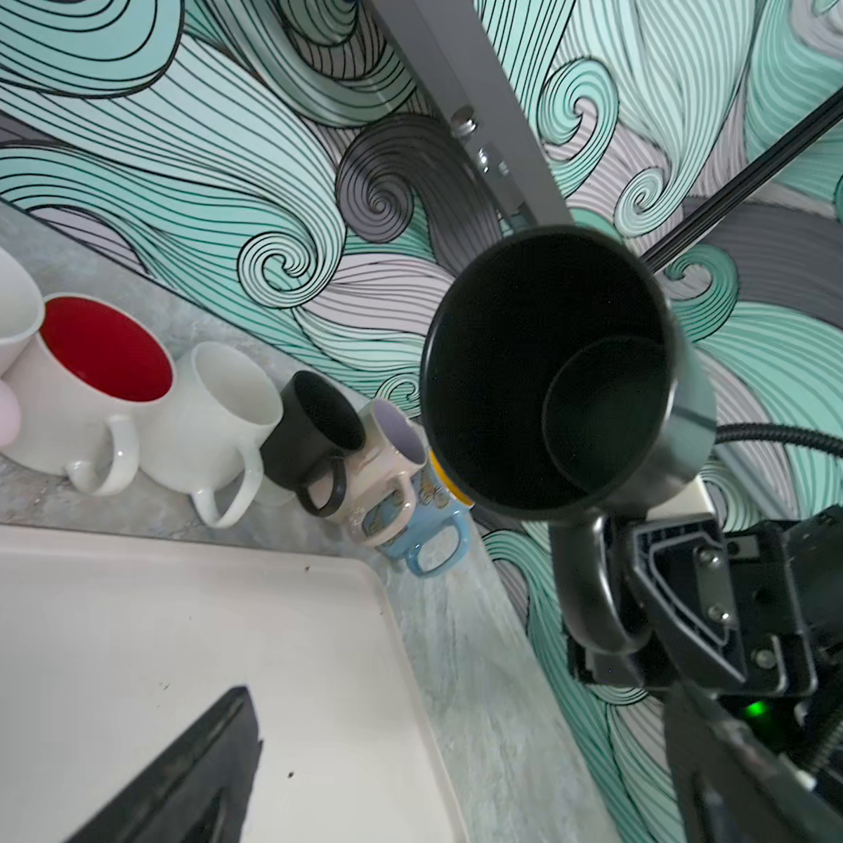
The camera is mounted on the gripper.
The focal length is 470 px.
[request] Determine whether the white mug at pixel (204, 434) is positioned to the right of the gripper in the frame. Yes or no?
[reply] no
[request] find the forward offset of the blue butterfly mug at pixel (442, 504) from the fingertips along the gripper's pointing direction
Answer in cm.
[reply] 37.7 cm
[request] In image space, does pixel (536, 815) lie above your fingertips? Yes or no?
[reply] no
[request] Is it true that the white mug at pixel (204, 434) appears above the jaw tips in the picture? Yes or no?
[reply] yes
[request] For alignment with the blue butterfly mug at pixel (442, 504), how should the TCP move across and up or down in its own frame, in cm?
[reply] left: 1.3 cm, down: 21.4 cm
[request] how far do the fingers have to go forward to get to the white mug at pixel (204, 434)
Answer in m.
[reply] 0.253 m
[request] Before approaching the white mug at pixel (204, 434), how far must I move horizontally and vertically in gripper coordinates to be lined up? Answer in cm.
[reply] left: 18.4 cm, down: 6.9 cm
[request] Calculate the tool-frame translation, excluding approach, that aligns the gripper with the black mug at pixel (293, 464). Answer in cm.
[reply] left: 14.2 cm, down: 12.2 cm
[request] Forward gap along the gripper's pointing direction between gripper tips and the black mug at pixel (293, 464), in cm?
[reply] 30.5 cm
